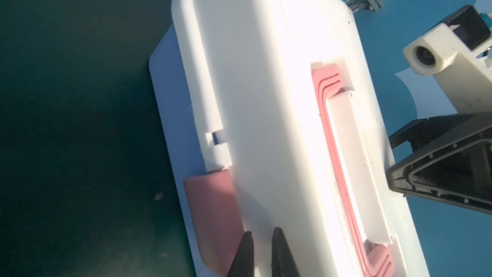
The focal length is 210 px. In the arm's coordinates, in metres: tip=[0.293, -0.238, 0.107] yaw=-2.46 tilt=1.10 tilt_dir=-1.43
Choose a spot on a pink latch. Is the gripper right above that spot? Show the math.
Pink latch: pixel (214, 215)
Going straight down, the gripper lands at: (259, 231)
Error right in the image ~ -0.013 m
Error up in the image ~ 0.006 m
Image right, in the arm's axes = (cos(yaw), sin(yaw)) = (cos(-2.46), sin(-2.46)) = (-0.777, -0.630)
Image up, in the arm's axes = (-sin(yaw), cos(yaw)) = (0.630, -0.777)
Move = error right * image right + error up * image up = -0.013 * (-0.777, -0.630) + 0.006 * (0.630, -0.777) = (0.014, 0.004) m
Goal = tip + move = (0.293, -0.238) + (0.014, 0.004) = (0.307, -0.234) m
Distance to move = sqrt(0.014**2 + 0.004**2) = 0.015 m
Lined up (within 0.02 m)? 0.015 < 0.02, so yes
